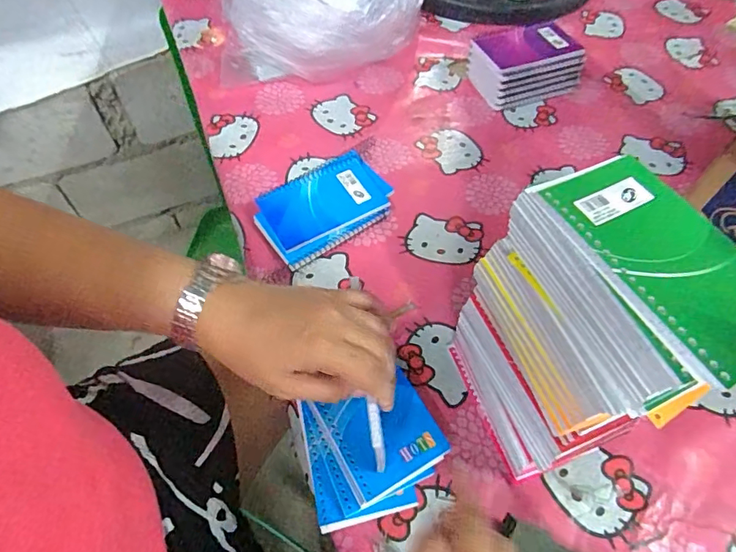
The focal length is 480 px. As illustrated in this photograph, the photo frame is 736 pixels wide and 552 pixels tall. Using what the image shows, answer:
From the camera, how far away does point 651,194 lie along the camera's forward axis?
0.280 meters

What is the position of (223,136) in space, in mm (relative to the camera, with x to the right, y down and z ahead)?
(-188, -180, 624)

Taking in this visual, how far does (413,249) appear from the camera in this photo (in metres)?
0.539

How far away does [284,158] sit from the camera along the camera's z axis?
606mm

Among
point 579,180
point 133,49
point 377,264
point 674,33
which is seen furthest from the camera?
point 133,49

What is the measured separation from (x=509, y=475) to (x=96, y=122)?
3.617ft

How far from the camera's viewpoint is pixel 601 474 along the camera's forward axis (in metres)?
0.410

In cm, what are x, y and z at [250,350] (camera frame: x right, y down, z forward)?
(-7.4, 4.7, 30.3)

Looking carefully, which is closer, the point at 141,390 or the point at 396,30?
the point at 141,390

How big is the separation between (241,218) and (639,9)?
759 millimetres

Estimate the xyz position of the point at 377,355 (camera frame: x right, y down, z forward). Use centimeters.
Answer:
(0.6, 5.2, 31.7)

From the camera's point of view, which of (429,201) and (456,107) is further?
(456,107)

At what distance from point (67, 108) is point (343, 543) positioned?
105.6 cm

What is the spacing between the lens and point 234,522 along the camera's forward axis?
46.2 cm

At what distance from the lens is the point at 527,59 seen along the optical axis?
25.14 inches

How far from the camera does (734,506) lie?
396mm

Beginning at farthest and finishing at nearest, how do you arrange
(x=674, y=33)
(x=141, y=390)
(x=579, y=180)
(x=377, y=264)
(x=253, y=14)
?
(x=674, y=33), (x=253, y=14), (x=377, y=264), (x=141, y=390), (x=579, y=180)

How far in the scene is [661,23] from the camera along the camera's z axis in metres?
0.782

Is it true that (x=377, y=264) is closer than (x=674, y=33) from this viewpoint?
Yes

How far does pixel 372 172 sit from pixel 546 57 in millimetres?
286

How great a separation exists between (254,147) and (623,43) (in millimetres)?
592

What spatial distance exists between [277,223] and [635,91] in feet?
1.814

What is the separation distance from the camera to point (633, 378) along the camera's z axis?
253 millimetres
